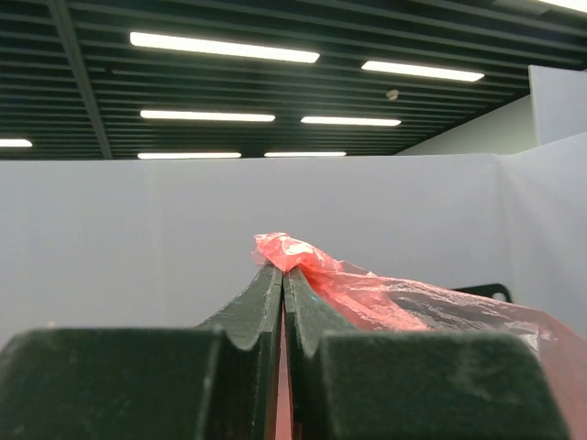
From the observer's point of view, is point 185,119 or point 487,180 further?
point 185,119

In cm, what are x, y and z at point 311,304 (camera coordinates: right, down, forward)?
(0.7, 2.1, 9.4)

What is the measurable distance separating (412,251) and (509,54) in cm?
269.3

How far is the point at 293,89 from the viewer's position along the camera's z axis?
2.73 m

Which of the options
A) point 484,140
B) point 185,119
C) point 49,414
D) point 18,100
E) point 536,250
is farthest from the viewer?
point 484,140

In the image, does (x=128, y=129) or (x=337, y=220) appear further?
(x=128, y=129)

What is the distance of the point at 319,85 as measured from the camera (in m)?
2.72

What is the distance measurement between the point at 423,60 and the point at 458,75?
41.9 centimetres

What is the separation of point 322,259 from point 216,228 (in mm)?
530

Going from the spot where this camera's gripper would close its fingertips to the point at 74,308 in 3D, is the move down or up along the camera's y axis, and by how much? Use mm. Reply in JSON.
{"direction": "down", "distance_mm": 118}

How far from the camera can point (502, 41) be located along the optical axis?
2.48 metres

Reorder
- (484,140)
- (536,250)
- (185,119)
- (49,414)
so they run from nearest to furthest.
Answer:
(49,414) → (536,250) → (185,119) → (484,140)

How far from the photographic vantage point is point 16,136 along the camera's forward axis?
2731 mm

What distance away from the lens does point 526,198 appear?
32.64 inches

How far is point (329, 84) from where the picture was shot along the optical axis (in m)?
2.75

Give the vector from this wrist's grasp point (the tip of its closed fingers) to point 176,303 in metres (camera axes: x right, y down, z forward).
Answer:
(-0.188, 0.121, 0.469)

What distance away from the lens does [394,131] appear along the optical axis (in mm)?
3951

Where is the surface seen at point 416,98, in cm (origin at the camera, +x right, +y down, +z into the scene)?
(118.3, -113.1, 324.1)

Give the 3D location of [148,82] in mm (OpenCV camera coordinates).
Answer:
(-894, -908, 2311)

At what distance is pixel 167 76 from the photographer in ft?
7.44

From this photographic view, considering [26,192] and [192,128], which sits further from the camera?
[192,128]

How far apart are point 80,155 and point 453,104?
11.631 ft

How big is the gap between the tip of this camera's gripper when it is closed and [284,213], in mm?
558

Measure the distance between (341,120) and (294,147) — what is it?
2.019 feet

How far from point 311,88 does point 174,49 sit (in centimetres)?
109.4

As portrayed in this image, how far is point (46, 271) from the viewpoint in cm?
56.7

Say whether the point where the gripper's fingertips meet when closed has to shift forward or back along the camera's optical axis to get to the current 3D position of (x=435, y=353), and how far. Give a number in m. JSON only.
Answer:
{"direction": "back", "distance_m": 0.117}
